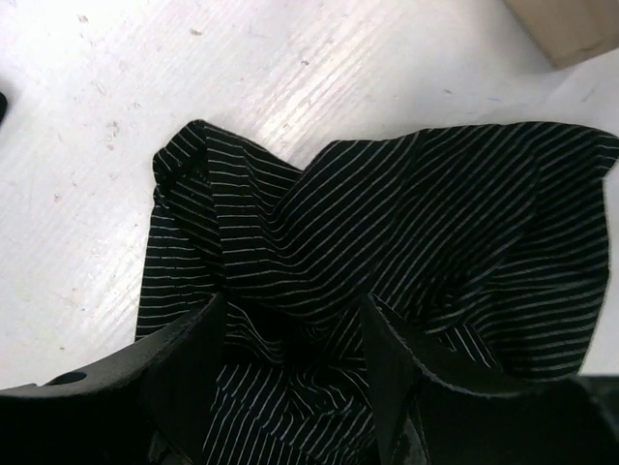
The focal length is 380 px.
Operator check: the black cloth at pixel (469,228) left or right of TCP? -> right
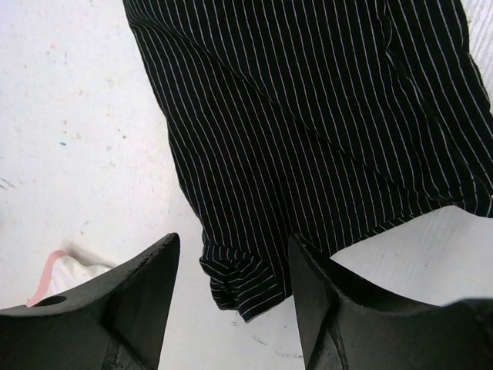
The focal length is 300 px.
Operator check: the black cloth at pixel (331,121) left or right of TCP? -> right
